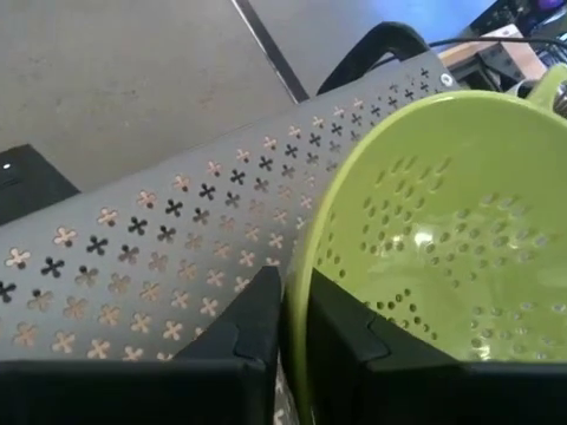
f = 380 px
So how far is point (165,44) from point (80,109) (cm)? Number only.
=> 39.7
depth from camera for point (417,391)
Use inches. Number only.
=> 1.7
